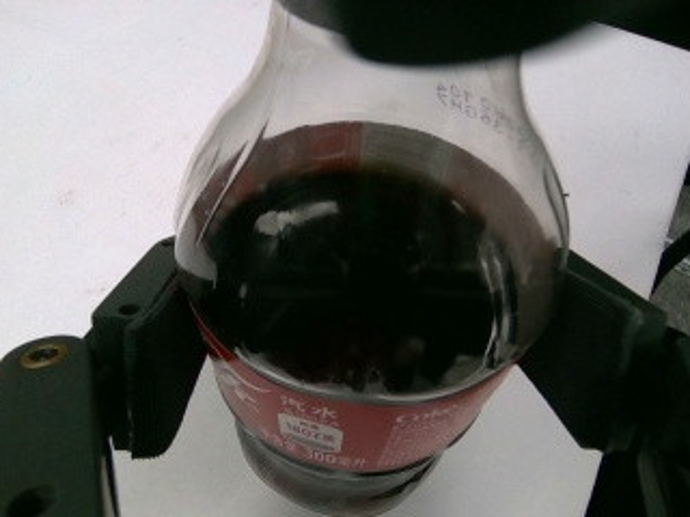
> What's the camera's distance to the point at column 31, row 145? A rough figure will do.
262 mm
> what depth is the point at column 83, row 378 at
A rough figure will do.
65 mm
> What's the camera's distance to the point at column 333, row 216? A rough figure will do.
65 mm
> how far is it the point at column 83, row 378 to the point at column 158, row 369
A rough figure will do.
13 mm
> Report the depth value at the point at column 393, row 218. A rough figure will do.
65 mm
